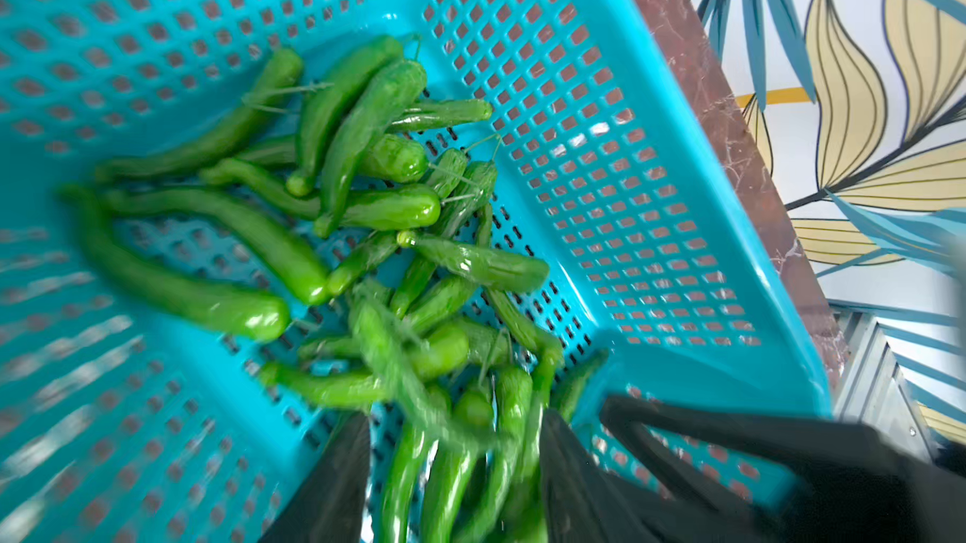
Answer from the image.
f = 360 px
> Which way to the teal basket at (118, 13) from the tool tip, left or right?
Left.
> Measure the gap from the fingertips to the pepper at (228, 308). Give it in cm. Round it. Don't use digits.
Twelve centimetres.
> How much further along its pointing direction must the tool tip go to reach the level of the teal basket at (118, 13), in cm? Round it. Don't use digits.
Eight centimetres.
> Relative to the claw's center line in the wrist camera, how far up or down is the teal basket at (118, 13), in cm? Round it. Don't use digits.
Nine centimetres up.
